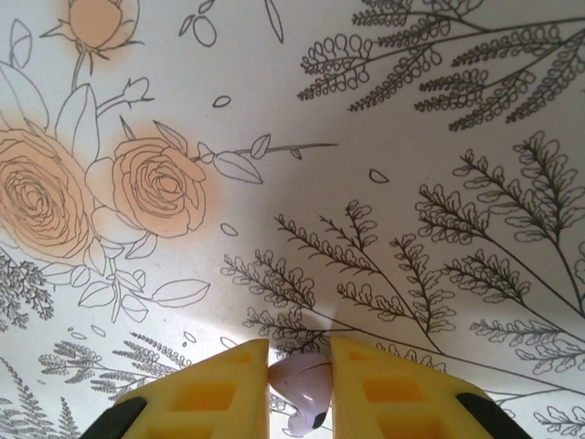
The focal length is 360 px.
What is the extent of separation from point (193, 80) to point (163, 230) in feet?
0.128

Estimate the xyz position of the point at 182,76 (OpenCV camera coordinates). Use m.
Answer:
(-0.024, -0.030, 0.075)

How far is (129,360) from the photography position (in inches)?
4.65

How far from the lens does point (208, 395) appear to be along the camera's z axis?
72 mm

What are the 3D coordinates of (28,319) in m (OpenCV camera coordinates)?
(-0.093, 0.035, 0.124)

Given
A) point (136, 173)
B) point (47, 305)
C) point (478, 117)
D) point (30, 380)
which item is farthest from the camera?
point (30, 380)

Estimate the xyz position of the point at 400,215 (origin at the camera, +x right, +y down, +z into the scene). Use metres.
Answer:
(0.022, -0.001, 0.075)

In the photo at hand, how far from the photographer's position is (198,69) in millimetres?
73

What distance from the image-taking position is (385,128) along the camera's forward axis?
0.069 metres

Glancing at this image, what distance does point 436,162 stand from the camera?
6.9 centimetres

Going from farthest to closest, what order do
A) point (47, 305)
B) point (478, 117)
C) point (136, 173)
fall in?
1. point (47, 305)
2. point (136, 173)
3. point (478, 117)

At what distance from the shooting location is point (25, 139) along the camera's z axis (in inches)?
3.64

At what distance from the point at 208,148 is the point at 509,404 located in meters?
0.095

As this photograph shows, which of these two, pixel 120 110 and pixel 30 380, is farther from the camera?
pixel 30 380

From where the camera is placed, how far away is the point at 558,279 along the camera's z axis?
7.2 cm

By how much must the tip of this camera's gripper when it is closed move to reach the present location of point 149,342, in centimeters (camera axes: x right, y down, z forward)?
(-4.7, 0.3, 1.9)

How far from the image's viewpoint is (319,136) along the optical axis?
73mm

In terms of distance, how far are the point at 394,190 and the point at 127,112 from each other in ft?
0.205

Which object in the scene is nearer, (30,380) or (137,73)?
(137,73)

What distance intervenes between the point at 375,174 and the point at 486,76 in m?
0.026

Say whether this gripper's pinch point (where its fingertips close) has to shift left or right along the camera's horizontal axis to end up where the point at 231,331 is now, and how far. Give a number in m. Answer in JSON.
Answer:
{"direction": "left", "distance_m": 0.019}

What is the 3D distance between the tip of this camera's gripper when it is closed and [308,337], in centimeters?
0.5

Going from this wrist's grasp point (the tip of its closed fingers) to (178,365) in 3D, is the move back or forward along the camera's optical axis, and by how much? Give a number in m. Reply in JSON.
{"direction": "forward", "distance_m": 0.019}

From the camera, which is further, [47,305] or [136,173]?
[47,305]

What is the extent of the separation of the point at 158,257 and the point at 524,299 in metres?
0.089

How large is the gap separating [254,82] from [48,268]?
0.090 meters

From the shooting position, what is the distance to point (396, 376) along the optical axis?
0.232 ft
